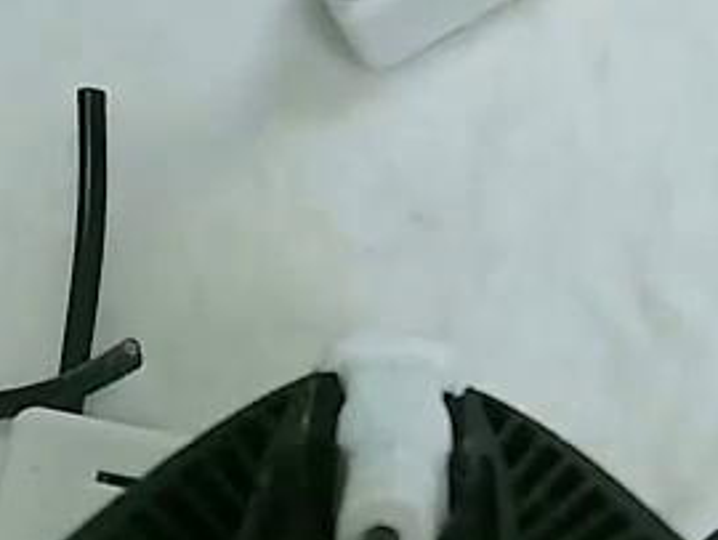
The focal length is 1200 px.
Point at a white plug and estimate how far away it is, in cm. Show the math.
Pixel: (389, 482)
Opposite edges: (342, 467), (448, 469)
Span in pixels = √((448 - 342)² + (469 - 467)²) = 106 px
Actual span ≈ 1.1 cm
Depth = focal length · actual span / span in pixels = 1200 · 1.1 / 106 = 12.5 cm
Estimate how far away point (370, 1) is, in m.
0.20
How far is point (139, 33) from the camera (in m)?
0.24
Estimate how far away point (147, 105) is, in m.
0.23
